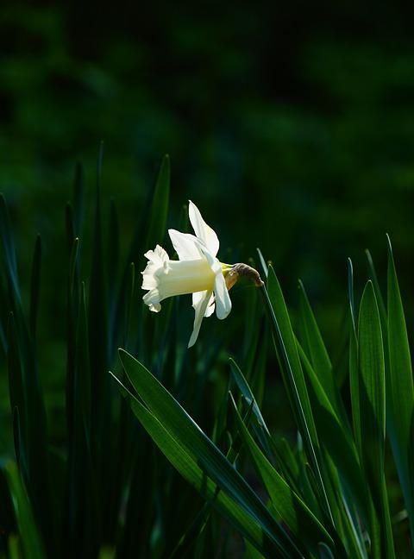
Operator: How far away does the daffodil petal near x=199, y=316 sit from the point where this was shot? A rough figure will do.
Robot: 27 inches.
